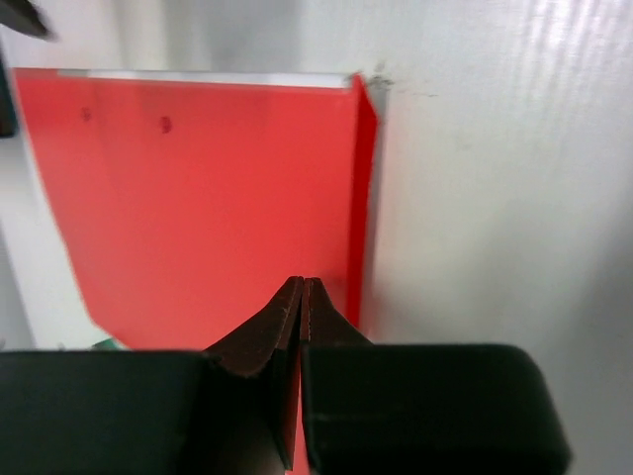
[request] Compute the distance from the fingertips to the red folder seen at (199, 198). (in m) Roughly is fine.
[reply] 0.09
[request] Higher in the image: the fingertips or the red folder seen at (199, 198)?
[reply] the red folder seen at (199, 198)
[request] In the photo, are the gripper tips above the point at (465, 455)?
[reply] yes
